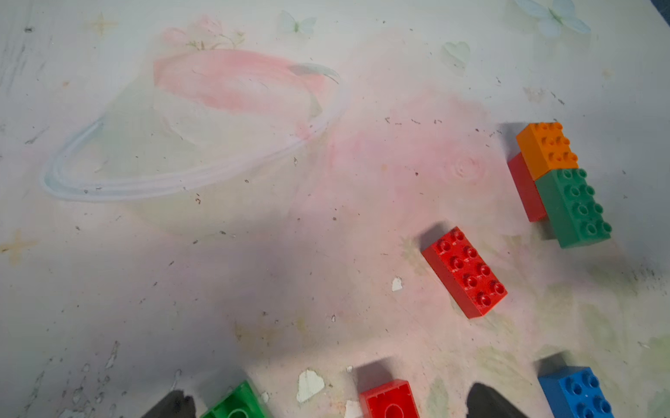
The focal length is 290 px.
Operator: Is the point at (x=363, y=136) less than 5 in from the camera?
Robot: No.
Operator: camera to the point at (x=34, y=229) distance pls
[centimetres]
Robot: About 21 cm.
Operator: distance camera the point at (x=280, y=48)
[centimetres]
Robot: About 31 cm.
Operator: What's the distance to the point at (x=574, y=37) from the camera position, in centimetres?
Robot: About 41 cm.
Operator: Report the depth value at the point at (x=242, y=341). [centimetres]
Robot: About 20 cm.
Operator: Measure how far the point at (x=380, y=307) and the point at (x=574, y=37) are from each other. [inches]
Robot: About 17 in.
